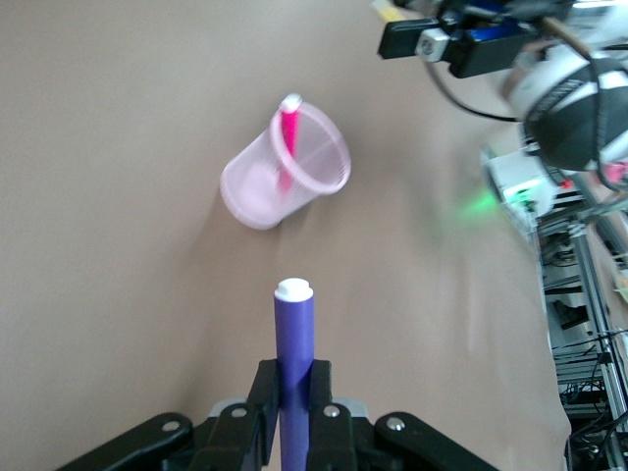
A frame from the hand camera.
Q: From where the camera is, is the holder at pixel (286,167) the more distant one compared to the purple pen at pixel (292,373)? Write 1 for yes and 0 for no.
A: 1
Q: Are the camera and point (399,387) less than 26 cm apart? Write 1 for yes and 0 for no.
A: 0
Q: How do point (243,392) and point (52,321) compare, which is closer to the camera?
A: Point (52,321).
Q: Looking at this photo, would you say point (259,343) is nearer to the camera than point (152,371)? Write 1 for yes and 0 for no.
A: 0
Q: Estimate the camera's range to point (287,139).
A: 35.5 cm.
Q: Camera distance of point (611,455)?
A: 116.4 cm.
Q: The holder at pixel (286,167) and the purple pen at pixel (292,373): distance?
A: 20.5 cm.
